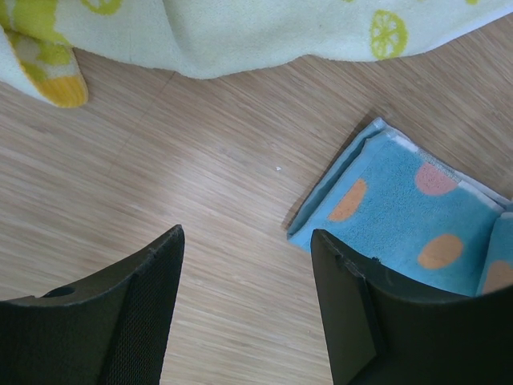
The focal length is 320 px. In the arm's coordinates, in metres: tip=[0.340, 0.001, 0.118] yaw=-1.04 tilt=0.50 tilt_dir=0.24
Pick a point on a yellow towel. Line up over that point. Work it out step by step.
Yellow towel: at (202, 39)
Where the gripper would land: (229, 165)
Offset right in the picture ≈ -0.016 m
Offset up in the picture ≈ 0.088 m
Picture right, in the arm's axes = (cos(yaw), sin(yaw)) = (cos(-1.04), sin(-1.04)) = (0.506, -0.862)
Picture up, in the arm's axes = (-sin(yaw), cos(yaw)) = (0.862, 0.506)
Move = offset right · picture right + offset up · picture up = -0.016 · (0.506, -0.862) + 0.088 · (0.862, 0.506) = (0.068, 0.058) m
New position = tip + move = (0.340, 0.001) + (0.068, 0.058) = (0.408, 0.059) m
Distance to move = √(0.068² + 0.058²) = 0.089 m
Lined up before the move (within 0.02 m)? 0.089 ≥ 0.02, so no
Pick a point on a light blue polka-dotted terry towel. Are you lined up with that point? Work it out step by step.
Light blue polka-dotted terry towel: at (409, 212)
Where the gripper would land: (229, 165)
Offset right in the picture ≈ 0.159 m
Offset up in the picture ≈ -0.047 m
Picture right, in the arm's axes = (cos(yaw), sin(yaw)) = (cos(-1.04), sin(-1.04)) = (0.506, -0.862)
Picture up, in the arm's axes = (-sin(yaw), cos(yaw)) = (0.862, 0.506)
Move = offset right · picture right + offset up · picture up = 0.159 · (0.506, -0.862) + (-0.047) · (0.862, 0.506) = (0.040, -0.161) m
New position = tip + move = (0.340, 0.001) + (0.040, -0.161) = (0.380, -0.160) m
Distance to move = √(0.040² + (-0.161)²) = 0.166 m
Lined up (within 0.02 m)? 0.166 ≥ 0.02, so no
